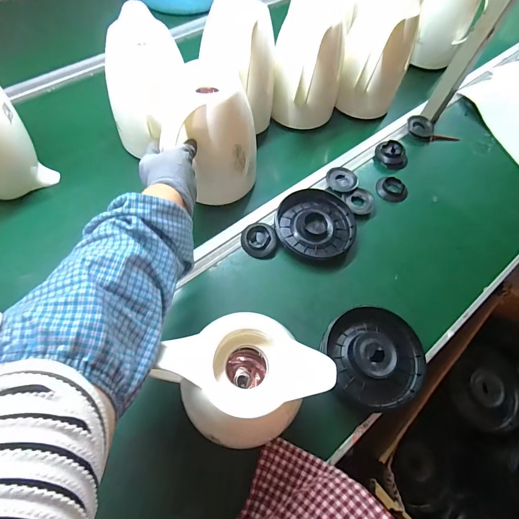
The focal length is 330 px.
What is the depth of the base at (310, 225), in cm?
60.6
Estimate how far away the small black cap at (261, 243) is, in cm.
57.8
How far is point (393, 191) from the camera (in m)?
0.648
